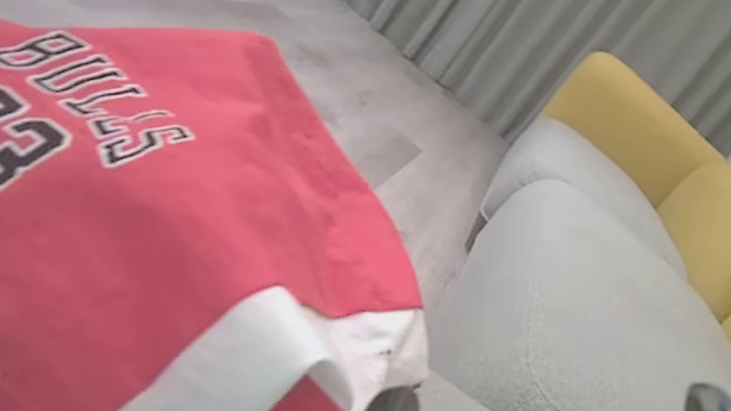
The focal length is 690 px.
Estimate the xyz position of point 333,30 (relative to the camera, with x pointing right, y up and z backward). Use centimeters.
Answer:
(-10.2, 68.8, -306.1)

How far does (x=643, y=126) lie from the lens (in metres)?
2.675

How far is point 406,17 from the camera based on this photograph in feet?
12.135

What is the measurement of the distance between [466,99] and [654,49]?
3.241ft

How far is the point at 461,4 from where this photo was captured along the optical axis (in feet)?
11.879

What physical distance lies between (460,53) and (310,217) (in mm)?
3531

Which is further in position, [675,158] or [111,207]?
[675,158]

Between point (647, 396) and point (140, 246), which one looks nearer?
point (140, 246)

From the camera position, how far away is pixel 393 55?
11.395 feet

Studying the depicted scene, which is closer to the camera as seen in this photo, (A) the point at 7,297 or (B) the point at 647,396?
(A) the point at 7,297

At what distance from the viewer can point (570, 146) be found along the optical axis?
2213mm

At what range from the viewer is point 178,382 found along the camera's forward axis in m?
0.181

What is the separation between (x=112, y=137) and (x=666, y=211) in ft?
8.484

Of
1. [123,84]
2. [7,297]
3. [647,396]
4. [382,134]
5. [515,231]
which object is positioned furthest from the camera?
[382,134]

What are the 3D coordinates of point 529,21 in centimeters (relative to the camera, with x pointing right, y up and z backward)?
(81.7, 91.4, -355.3)

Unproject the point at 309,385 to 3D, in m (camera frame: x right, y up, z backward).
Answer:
(-0.015, -0.048, -0.186)

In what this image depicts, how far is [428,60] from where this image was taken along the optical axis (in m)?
3.705

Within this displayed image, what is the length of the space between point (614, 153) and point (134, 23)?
1.764 meters

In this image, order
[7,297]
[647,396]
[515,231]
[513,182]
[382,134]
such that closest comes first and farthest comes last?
[7,297] < [647,396] < [515,231] < [513,182] < [382,134]

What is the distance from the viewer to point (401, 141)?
92.61 inches

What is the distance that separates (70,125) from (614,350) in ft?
2.136

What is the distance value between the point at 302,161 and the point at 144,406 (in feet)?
0.433

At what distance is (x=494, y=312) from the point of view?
31.82 inches
